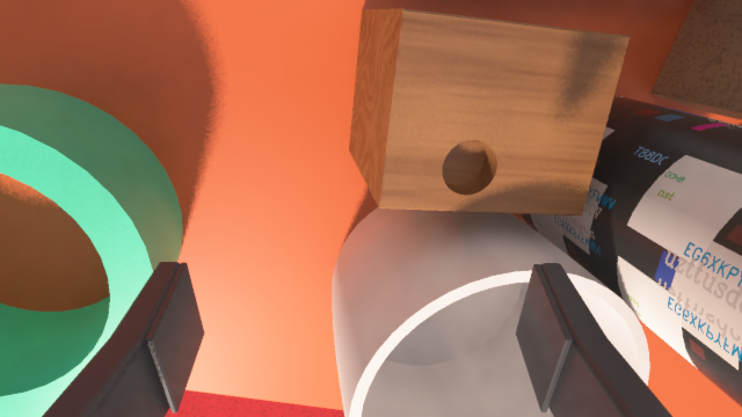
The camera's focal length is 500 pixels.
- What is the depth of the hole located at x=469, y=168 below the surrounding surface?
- 0.9 centimetres
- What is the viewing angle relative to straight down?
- 24 degrees
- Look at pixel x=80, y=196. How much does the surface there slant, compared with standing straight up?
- 90 degrees
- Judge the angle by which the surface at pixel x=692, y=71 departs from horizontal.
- 90 degrees
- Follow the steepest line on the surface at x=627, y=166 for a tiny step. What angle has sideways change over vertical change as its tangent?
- 0 degrees
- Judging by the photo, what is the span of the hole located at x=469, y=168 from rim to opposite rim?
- 1.6 centimetres
